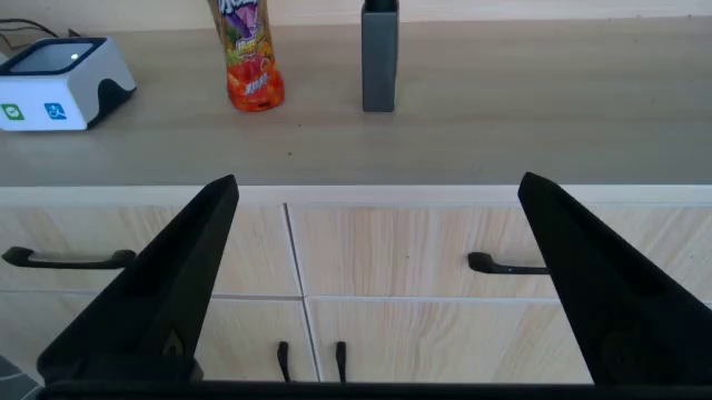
Need depth of the spot at pixel [358, 148] from the camera. About 35.0 cm from the camera.
Need depth of the spot at pixel [45, 235] from the camera. About 36.7 cm from the camera.
Need depth of the spot at pixel [464, 137] from the camera. About 35.7 cm from the camera.
Need depth of the spot at pixel [579, 67] from the camera. About 46.2 cm from the camera.
Need depth of the spot at pixel [662, 150] from the camera. About 32.7 cm from the camera.
Need depth of the spot at pixel [686, 360] from the camera. About 6.3 cm from the camera.
How far back from the lens is the spot at pixel [595, 299]? Roughly 8.5 cm.
Could you tell me how far apart the spot at pixel [45, 235] and the spot at pixel [358, 148] really are? 33.1 cm
